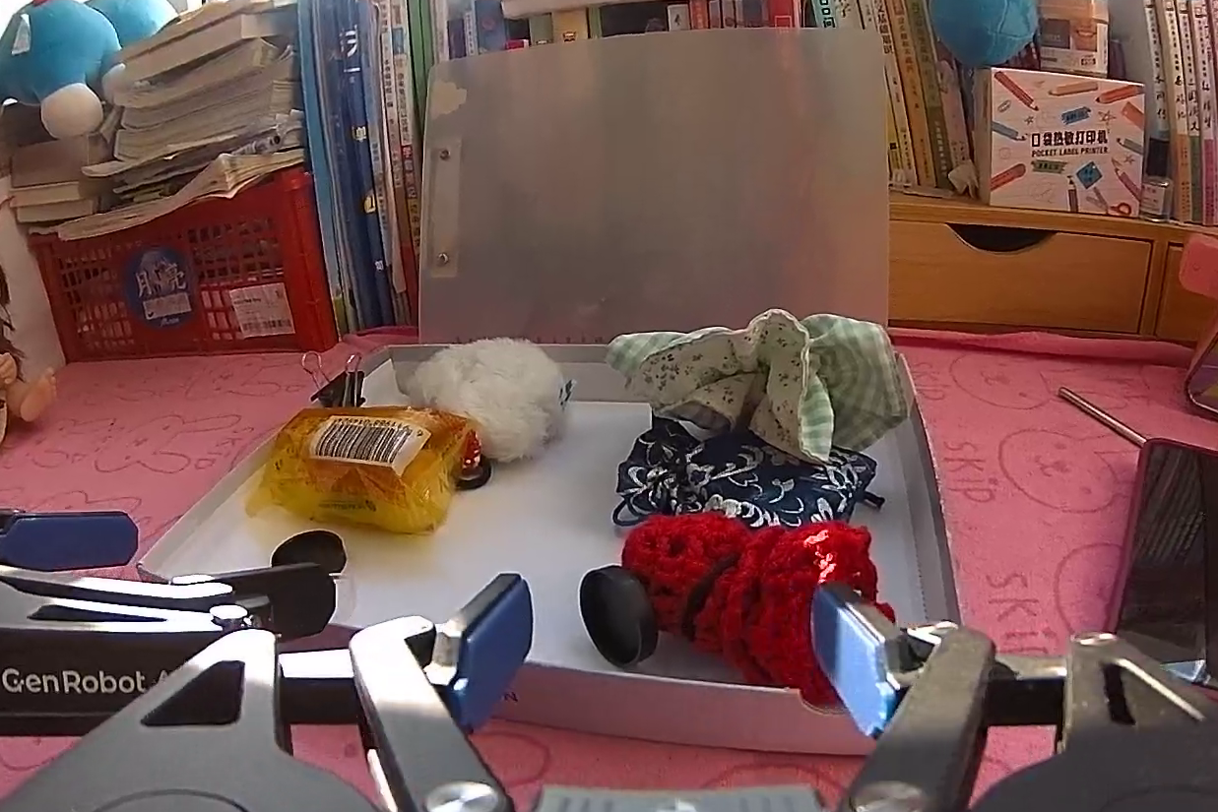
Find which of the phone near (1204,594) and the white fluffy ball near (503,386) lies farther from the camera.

The white fluffy ball sits farther back.

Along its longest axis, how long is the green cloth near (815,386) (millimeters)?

Looks like 122 mm.

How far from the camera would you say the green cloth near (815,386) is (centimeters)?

Close to 27.6 cm.

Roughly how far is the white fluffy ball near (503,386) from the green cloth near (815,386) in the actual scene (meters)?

Straight line: 0.157 m.

